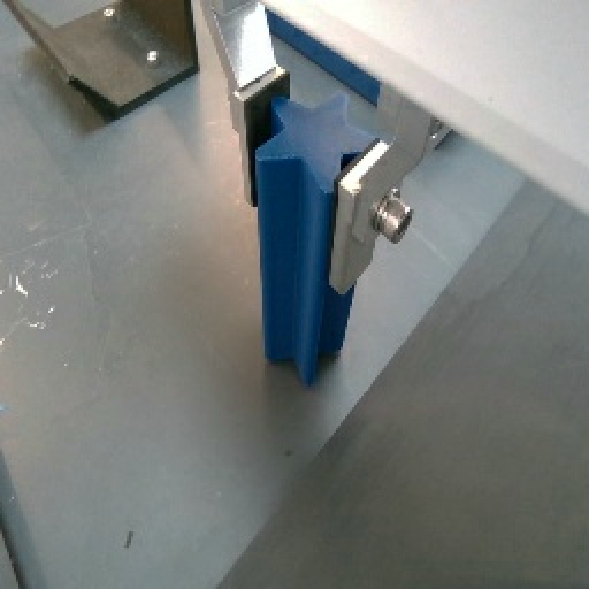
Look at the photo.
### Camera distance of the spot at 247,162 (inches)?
5.6 inches.

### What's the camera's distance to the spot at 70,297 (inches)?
8.3 inches.

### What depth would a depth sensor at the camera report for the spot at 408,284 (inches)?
8.9 inches.

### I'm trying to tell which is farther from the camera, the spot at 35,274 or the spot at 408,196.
The spot at 408,196.

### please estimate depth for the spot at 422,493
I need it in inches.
4.8 inches.

